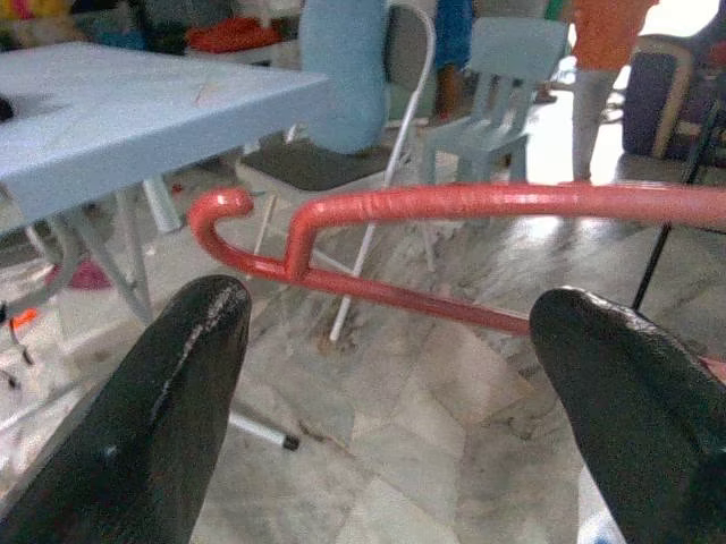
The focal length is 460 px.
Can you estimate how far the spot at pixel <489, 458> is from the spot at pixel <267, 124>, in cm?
76.2 centimeters
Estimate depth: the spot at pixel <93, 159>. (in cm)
39.0 centimeters
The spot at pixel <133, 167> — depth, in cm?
41.7 centimeters
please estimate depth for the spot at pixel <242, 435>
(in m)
0.988 meters
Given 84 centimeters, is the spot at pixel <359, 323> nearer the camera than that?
no
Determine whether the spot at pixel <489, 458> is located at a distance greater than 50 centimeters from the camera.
yes
